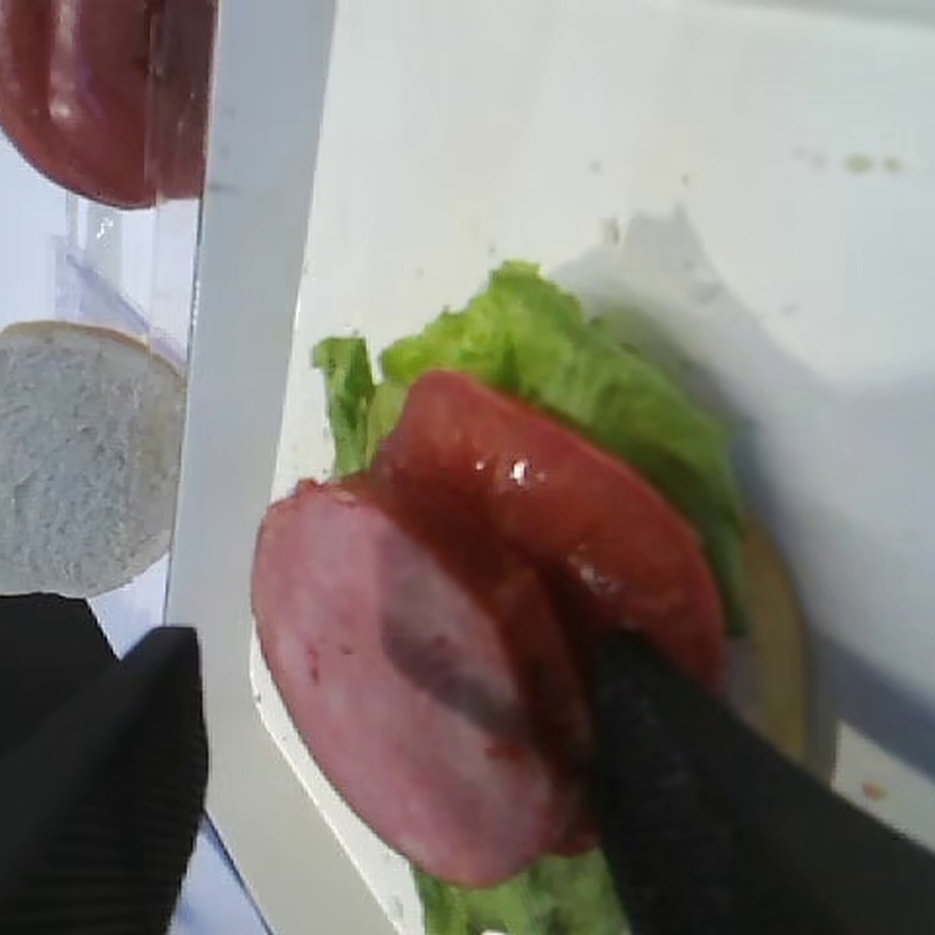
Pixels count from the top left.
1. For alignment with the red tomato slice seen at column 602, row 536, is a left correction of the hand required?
No.
